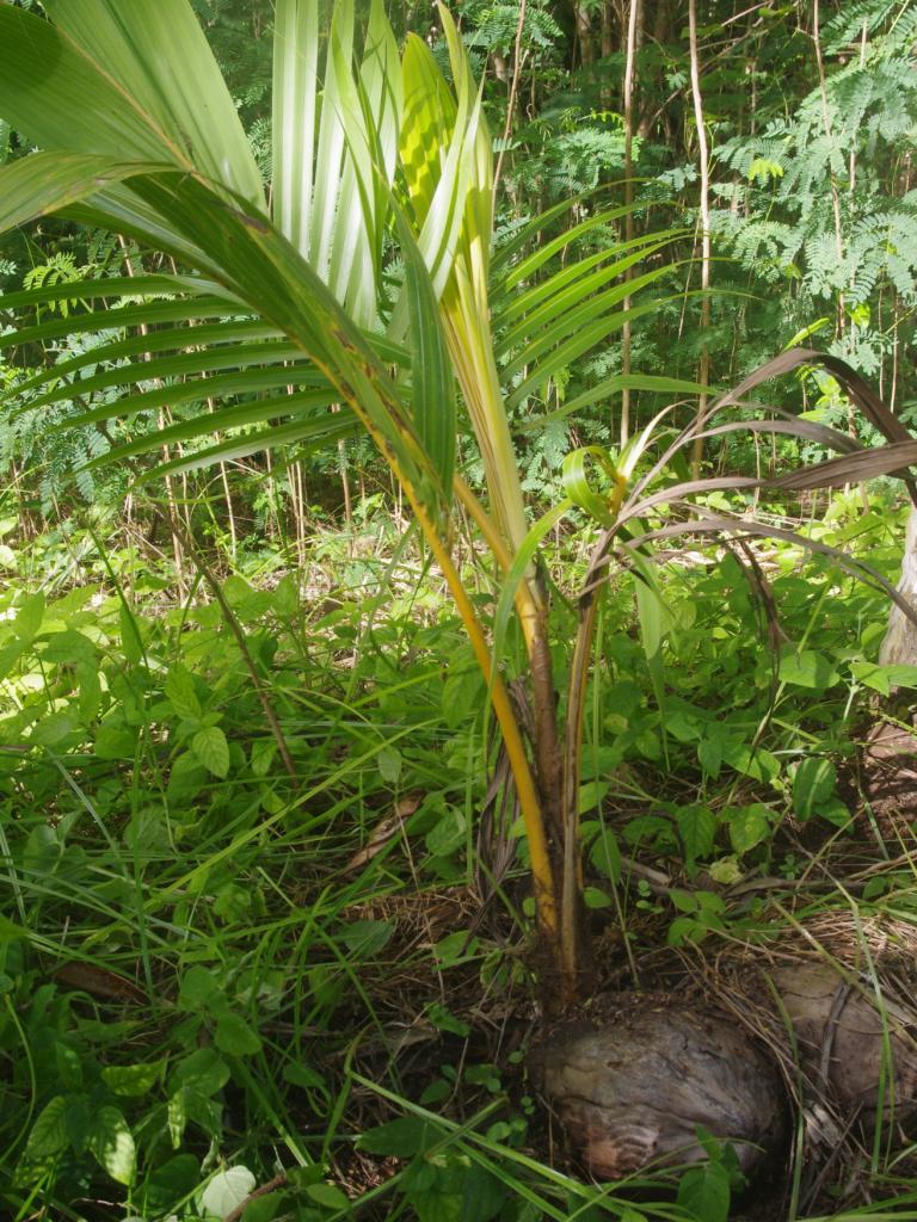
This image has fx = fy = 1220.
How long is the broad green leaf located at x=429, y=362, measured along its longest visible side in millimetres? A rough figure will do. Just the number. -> 230
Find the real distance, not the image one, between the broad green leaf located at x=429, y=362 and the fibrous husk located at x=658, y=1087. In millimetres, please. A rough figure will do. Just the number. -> 704
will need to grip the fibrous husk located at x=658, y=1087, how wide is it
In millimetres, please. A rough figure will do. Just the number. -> 154
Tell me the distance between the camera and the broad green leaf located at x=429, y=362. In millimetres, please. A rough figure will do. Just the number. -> 1011
